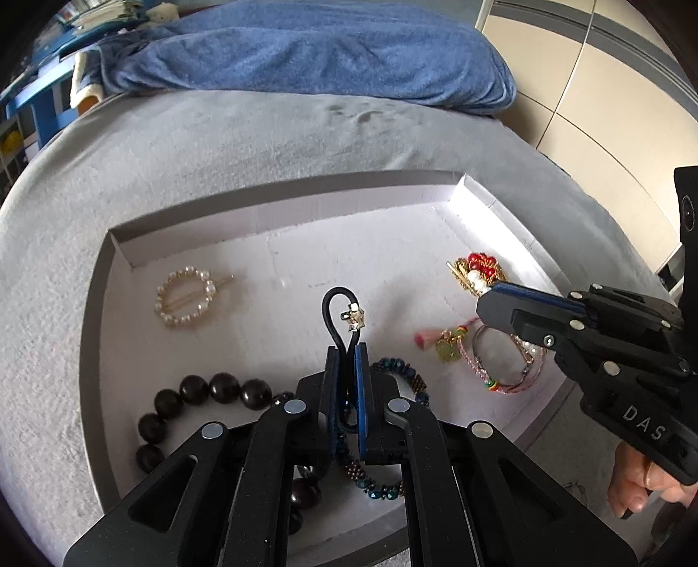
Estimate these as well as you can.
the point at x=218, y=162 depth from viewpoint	22.8 cm
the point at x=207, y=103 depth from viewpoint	37.2 cm
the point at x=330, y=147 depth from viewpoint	28.1 cm
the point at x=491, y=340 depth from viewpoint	15.2 cm
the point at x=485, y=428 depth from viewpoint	6.4 cm
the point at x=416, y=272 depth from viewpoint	17.7 cm
